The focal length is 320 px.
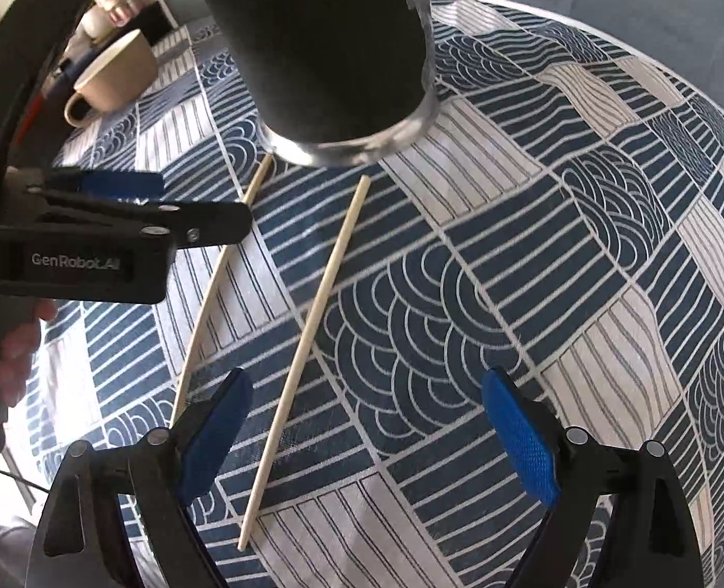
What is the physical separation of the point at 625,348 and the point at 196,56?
45.3 centimetres

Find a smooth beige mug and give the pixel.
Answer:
[112,78]

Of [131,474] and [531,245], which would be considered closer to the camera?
[131,474]

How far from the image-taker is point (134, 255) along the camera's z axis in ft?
0.21

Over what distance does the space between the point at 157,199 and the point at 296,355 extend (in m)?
0.15

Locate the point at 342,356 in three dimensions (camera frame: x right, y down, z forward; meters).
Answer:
(-0.008, 0.026, 0.132)

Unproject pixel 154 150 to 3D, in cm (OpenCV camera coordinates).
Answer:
(-16.9, -11.6, 19.7)

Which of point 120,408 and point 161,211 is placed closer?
point 161,211

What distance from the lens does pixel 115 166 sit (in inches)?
7.98

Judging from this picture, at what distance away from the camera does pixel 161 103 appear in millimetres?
222

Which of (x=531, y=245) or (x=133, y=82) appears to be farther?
(x=133, y=82)

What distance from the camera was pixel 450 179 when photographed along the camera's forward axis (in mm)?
150

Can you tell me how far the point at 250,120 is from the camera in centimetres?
18.7

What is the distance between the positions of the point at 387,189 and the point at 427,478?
0.444ft

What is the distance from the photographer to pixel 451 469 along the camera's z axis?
0.365ft

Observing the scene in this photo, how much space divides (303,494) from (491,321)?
11.0cm

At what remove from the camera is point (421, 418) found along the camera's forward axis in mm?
120

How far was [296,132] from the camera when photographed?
0.15 metres
